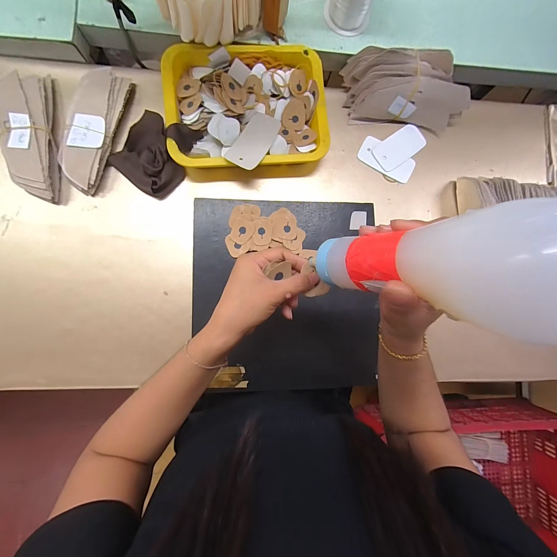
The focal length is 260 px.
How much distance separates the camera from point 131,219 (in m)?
0.429

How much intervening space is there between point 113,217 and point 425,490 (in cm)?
51.5

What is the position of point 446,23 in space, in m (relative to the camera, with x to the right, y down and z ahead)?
(0.305, -0.462, 0.479)

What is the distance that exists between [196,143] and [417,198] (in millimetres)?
394

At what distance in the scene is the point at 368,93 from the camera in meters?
0.443

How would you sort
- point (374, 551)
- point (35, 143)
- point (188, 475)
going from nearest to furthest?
point (374, 551)
point (188, 475)
point (35, 143)

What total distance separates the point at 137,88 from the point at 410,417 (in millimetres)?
641

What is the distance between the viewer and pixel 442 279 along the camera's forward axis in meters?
0.158

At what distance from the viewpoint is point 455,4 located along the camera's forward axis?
0.481 metres

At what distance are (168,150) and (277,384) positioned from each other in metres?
0.399

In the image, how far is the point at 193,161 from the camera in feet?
1.330

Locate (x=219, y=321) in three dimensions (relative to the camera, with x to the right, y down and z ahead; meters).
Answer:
(-0.058, 0.043, 0.260)

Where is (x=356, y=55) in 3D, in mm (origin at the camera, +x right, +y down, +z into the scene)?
(133, -380, 449)

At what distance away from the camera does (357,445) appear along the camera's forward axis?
0.246 m

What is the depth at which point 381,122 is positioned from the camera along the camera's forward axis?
1.586 feet

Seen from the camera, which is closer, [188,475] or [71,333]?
[188,475]

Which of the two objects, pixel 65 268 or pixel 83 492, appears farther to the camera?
pixel 65 268

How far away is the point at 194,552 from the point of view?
0.550 ft

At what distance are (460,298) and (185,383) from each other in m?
0.253

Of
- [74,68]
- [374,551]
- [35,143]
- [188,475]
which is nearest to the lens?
[374,551]

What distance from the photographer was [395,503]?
0.197 m

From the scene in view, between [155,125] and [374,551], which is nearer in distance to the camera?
[374,551]

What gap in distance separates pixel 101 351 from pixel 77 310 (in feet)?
0.242
